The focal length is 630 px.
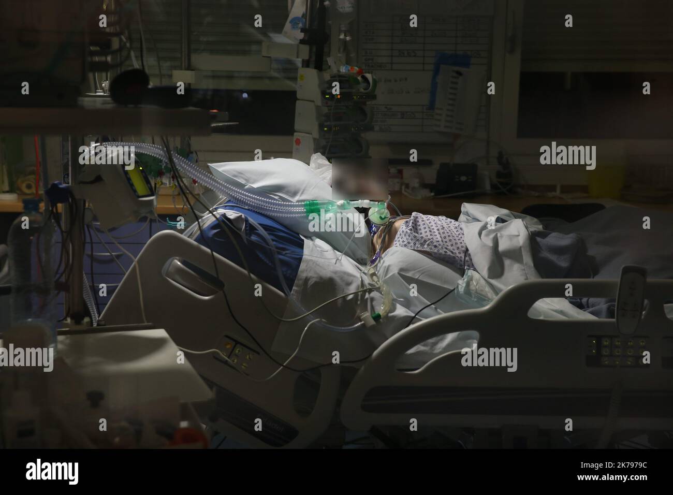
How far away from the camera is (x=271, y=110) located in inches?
93.6

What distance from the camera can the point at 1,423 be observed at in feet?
3.14

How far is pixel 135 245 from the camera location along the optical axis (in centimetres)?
165

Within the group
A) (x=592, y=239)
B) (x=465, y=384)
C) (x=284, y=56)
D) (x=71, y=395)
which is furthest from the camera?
(x=284, y=56)

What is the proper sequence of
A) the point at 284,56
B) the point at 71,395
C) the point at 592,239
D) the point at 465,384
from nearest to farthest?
the point at 71,395 → the point at 465,384 → the point at 592,239 → the point at 284,56

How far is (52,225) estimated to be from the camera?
1.11 m

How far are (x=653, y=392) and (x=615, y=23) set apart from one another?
162cm

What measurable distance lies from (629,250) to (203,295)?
94 centimetres

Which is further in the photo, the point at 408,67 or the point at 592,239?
the point at 408,67

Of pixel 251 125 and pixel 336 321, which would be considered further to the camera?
pixel 251 125

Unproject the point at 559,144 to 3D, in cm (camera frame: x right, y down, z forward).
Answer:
(87, -40, 245)

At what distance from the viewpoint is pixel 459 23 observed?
2.37 m

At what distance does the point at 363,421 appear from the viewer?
4.11 feet

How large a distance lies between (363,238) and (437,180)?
0.88m

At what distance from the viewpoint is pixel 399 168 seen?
2381 mm

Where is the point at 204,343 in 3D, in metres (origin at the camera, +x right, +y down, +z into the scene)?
(-0.27, 0.19, 1.26)

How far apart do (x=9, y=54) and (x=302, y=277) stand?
65 cm

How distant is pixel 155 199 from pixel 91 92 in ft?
0.94

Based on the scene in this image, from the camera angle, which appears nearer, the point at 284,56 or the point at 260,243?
the point at 260,243

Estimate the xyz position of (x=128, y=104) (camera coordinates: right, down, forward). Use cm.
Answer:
(-31, -22, 95)

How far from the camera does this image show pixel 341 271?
4.29 ft

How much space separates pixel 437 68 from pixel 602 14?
2.09 feet

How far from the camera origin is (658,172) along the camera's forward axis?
233 cm
